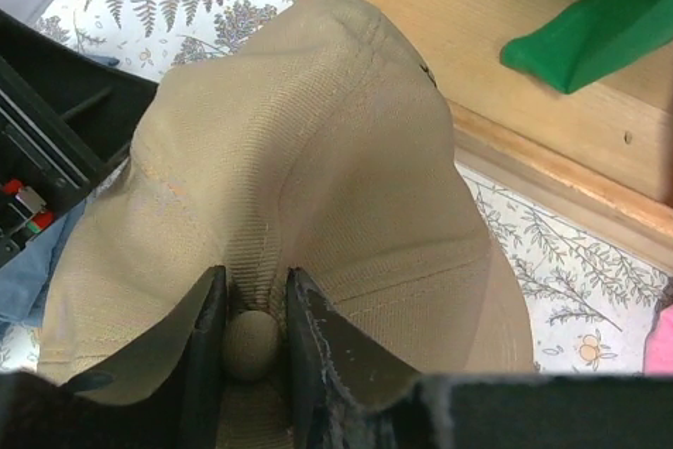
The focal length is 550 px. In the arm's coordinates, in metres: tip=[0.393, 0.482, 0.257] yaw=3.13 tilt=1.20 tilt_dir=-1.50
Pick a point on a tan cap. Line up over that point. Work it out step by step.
Tan cap: pixel (298, 175)
Going straight down, the gripper lands at: (257, 279)
Offset right in the image: about 0.012 m
Offset up in the image: about 0.030 m
Image right, in the arm's axes = (cos(yaw), sin(yaw)) = (cos(3.13), sin(3.13)) = (-1.000, 0.012)
Image up, in the arm's axes = (-sin(yaw), cos(yaw)) = (-0.012, -1.000)
Move = offset right * image right + offset up * image up = 0.012 * (-1.000, 0.012) + 0.030 * (-0.012, -1.000) = (-0.012, -0.030) m
Goal = tip + move = (0.393, 0.482) + (-0.012, -0.030) = (0.381, 0.452) m
Length of the move = sqrt((-0.012)^2 + (-0.030)^2) = 0.032 m
Lined up to begin with (within 0.02 m)? 0.032 >= 0.02, so no
